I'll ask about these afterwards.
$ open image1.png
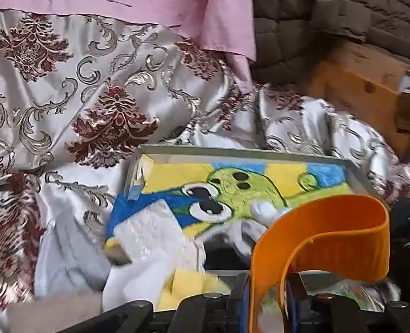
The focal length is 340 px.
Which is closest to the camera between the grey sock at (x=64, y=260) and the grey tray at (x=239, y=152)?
The grey sock
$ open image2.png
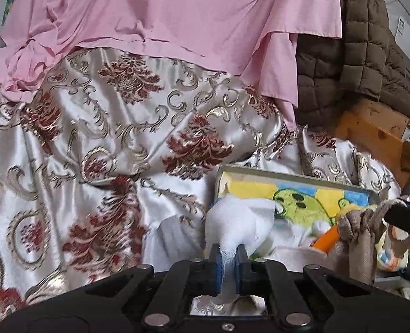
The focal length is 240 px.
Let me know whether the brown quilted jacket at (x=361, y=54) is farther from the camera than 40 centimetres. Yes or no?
Yes
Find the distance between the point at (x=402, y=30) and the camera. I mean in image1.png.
77.1 centimetres
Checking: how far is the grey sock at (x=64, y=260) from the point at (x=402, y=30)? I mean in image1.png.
95.6 centimetres
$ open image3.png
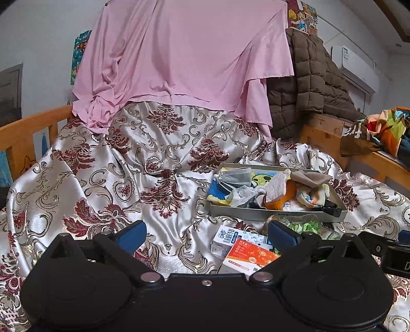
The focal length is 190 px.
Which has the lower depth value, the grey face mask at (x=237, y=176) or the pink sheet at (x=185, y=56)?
The grey face mask
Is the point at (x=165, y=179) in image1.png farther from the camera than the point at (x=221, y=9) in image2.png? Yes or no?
No
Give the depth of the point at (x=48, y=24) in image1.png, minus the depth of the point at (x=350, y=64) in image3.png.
-55.7 centimetres
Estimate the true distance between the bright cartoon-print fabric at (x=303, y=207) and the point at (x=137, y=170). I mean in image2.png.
30.3 centimetres
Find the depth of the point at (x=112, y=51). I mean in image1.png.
61.9 centimetres
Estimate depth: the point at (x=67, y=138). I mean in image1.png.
46.4 centimetres
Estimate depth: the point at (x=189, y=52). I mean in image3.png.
95.3 centimetres
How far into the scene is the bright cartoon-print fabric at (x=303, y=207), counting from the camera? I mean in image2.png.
41.5 centimetres
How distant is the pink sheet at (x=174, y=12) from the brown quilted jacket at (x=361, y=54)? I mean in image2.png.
65.5 centimetres
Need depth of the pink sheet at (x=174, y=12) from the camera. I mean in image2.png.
75.8 centimetres
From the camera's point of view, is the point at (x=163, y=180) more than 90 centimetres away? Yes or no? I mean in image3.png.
No
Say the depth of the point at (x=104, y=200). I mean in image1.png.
42.1 centimetres
